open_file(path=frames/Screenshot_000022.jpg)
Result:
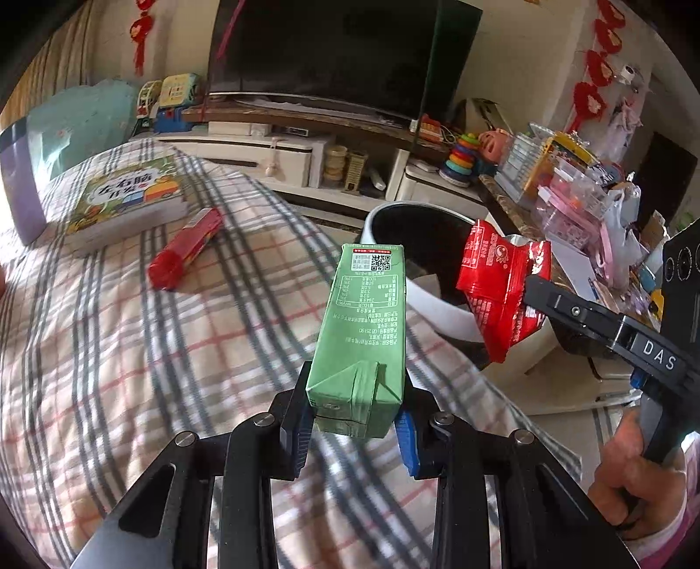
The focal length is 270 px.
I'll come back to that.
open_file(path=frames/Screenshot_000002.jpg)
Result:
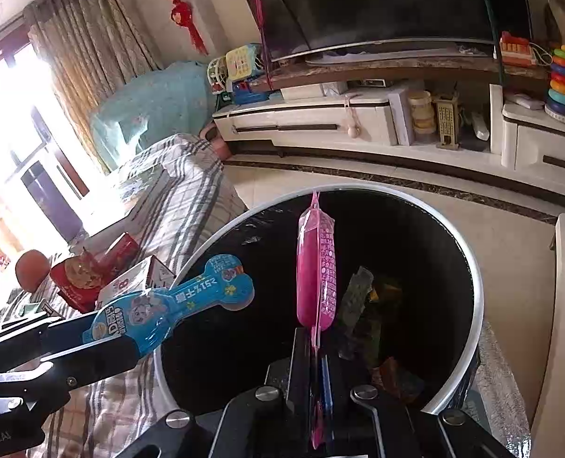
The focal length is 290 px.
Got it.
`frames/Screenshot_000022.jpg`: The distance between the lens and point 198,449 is six centimetres.
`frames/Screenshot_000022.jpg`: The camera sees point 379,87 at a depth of ninety-four centimetres.
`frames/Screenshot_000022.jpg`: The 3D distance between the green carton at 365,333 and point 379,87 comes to one hundred twenty-eight centimetres.
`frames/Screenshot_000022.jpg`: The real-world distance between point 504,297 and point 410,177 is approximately one hundred six centimetres.
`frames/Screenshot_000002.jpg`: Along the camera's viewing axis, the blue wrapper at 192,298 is fifteen centimetres out.
